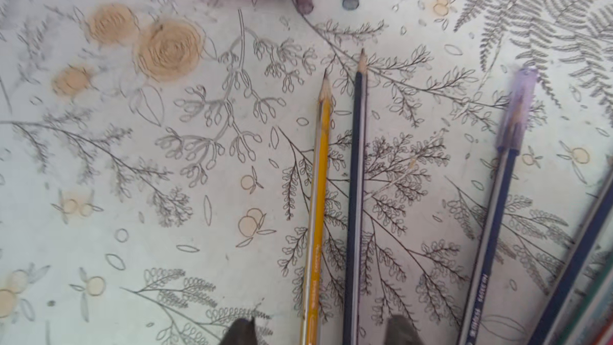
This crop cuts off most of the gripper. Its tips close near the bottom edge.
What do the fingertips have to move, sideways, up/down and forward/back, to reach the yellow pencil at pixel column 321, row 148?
right 0.0 inches; up 0.3 inches; forward 3.6 inches
